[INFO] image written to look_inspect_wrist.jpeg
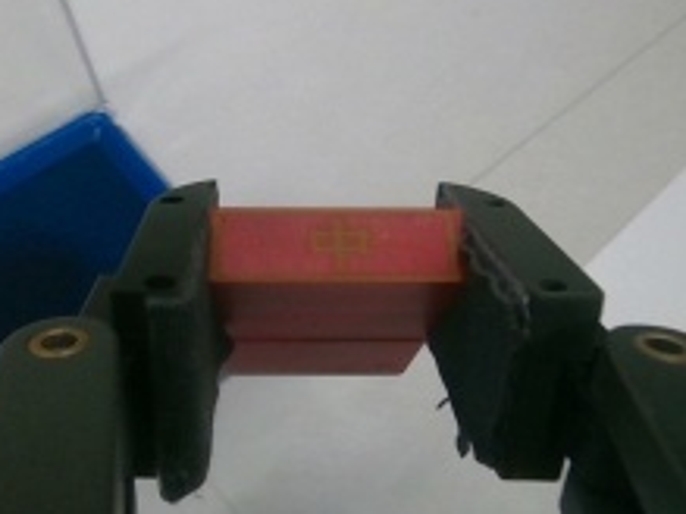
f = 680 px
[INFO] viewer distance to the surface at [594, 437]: 81 mm
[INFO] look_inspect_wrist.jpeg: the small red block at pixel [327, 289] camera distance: 97 mm
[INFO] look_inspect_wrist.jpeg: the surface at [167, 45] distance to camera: 243 mm
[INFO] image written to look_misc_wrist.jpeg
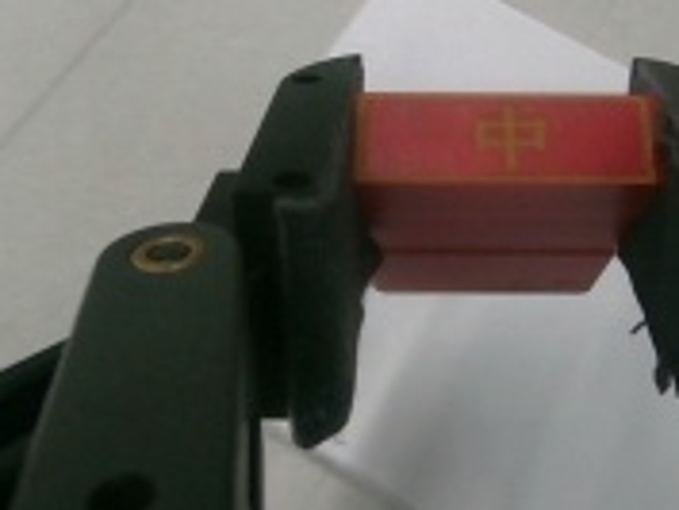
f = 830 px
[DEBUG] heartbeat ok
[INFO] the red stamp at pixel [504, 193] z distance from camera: 95 mm
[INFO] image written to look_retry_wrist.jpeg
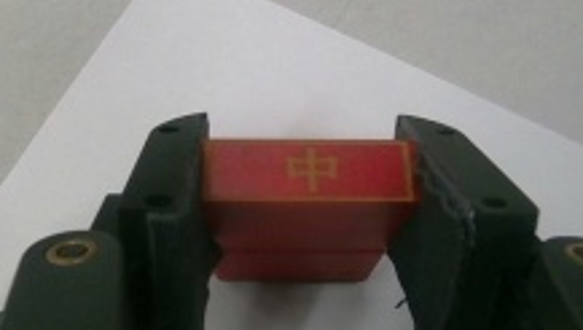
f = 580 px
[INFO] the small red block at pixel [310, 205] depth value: 93 mm
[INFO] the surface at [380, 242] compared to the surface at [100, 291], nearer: the surface at [100, 291]
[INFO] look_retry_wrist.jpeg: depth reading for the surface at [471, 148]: 97 mm
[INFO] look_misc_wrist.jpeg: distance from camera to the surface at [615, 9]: 184 mm
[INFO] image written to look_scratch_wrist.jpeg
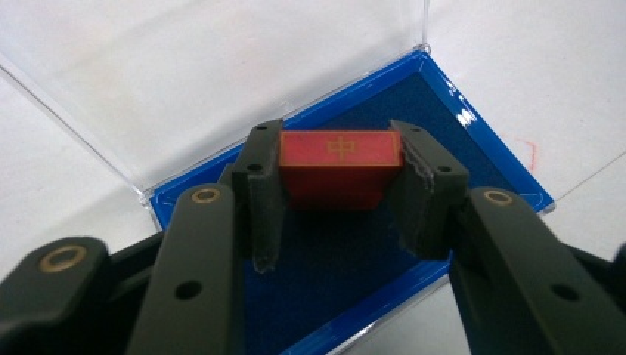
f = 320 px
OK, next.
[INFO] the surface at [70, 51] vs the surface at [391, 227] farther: the surface at [70, 51]
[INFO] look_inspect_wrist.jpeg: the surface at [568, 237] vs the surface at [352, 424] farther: the surface at [568, 237]
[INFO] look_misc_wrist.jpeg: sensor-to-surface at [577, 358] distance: 159 mm
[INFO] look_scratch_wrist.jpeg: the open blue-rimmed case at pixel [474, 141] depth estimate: 129 mm
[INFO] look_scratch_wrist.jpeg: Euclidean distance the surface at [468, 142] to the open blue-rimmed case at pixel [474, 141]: 2 mm
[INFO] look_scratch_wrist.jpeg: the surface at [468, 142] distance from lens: 129 mm
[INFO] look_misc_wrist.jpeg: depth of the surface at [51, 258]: 169 mm
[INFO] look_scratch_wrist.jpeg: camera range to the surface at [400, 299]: 110 mm
